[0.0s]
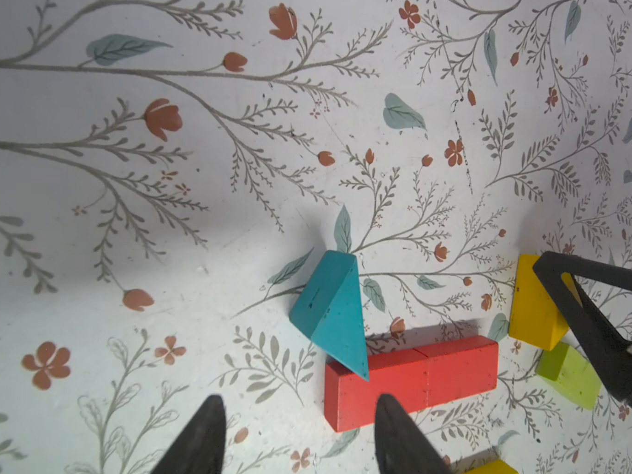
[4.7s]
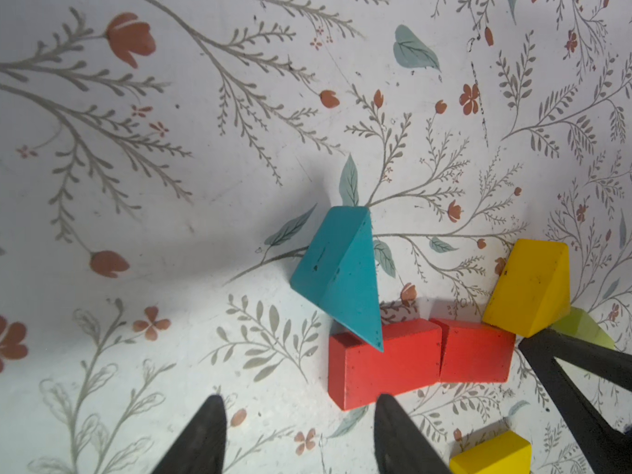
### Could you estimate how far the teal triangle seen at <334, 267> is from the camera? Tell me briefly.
Approximately 11.9 cm.

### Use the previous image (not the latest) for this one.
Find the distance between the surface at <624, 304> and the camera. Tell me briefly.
Its depth is about 29.9 cm.

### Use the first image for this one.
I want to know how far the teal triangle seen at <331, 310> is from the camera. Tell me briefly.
About 13.8 cm from the camera.

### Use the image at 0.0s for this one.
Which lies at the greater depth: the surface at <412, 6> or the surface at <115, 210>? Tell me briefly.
the surface at <412, 6>

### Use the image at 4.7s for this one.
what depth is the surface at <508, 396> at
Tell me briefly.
About 22.4 cm.

